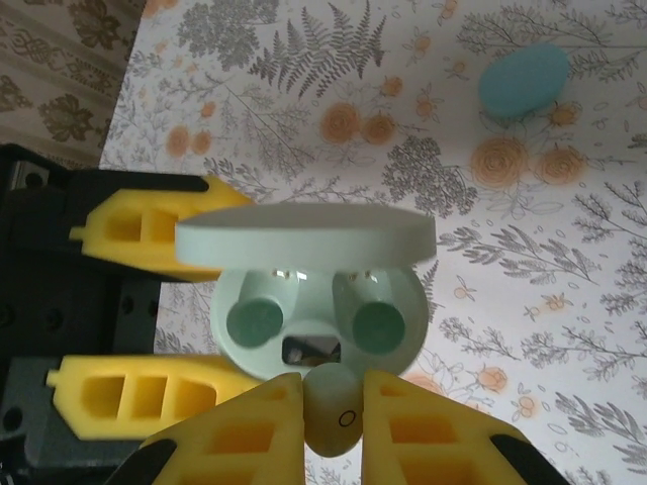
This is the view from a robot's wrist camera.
**How much farther from the viewer is the spot at (217, 38) than the spot at (206, 250)? (Unit: cm) Number only.**
38.3

**Say the depth of the pale earbud at (334, 414). (Unit: cm) Number only.**
8.5

**How far would I have to move to get from the spot at (206, 250) to the pale earbud at (334, 414) in a straight line? (Unit: cm) Number only.**
4.4

